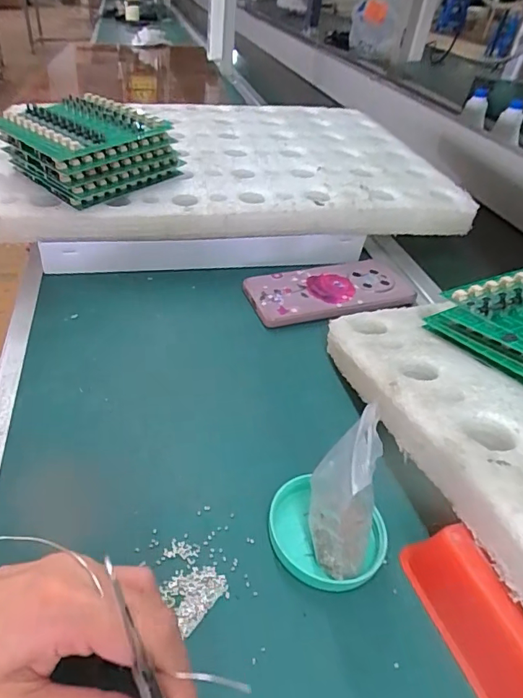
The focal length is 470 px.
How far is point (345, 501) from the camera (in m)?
0.239
